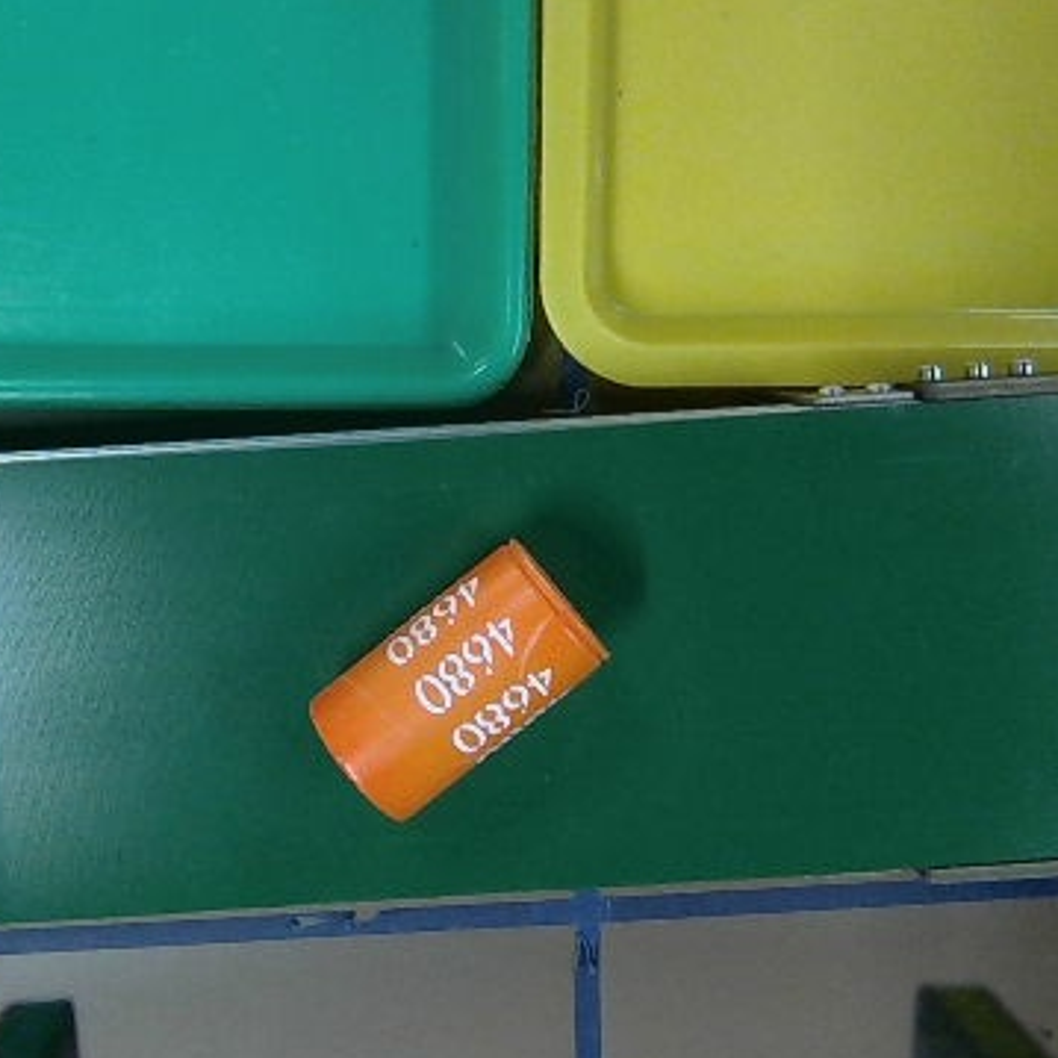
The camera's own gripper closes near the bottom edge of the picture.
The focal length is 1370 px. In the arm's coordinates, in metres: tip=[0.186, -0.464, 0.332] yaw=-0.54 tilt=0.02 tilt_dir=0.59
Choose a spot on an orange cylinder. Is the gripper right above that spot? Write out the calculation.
Orange cylinder: at (502, 646)
Spot straight below the gripper: (423, 648)
Error right in the picture ≈ 0.023 m
Error up in the picture ≈ 0.001 m
Picture right, in the arm's axes = (cos(yaw), sin(yaw)) = (cos(-0.54), sin(-0.54)) = (0.858, -0.514)
Picture up, in the arm's axes = (-sin(yaw), cos(yaw)) = (0.514, 0.858)
Move = error right * picture right + error up * picture up = 0.023 * (0.858, -0.514) + 0.001 * (0.514, 0.858) = (0.020, -0.011) m
Target = tip + move = (0.186, -0.464) + (0.020, -0.011) = (0.206, -0.475) m
Length of the move = sqrt(0.020^2 + (-0.011)^2) = 0.023 m
Lined up (within 0.02 m)? 0.023 >= 0.02, so no
